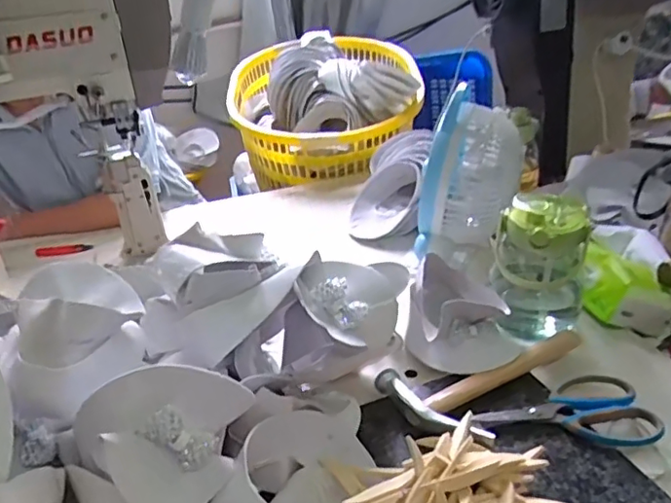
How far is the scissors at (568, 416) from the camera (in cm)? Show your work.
Edge pixels: (479, 413), (655, 443)
True size across the line of sight ≈ 18.4 cm
Apparent size = √((655 − 479)² + (443 − 413)²) = 179 px
Focal length ≈ 570 px
Distance = focal length × true size / apparent size = 570 × 18.4 / 179 = 58.6 cm
